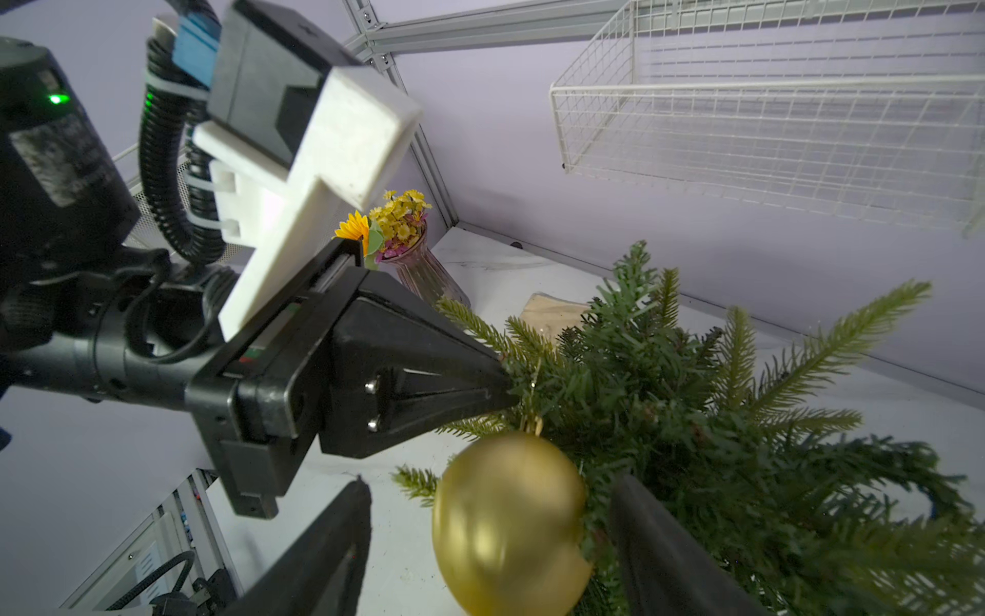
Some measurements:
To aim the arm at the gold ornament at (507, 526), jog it 0.5 centimeters right and 1.3 centimeters down.
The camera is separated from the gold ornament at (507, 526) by 10.2 centimeters.
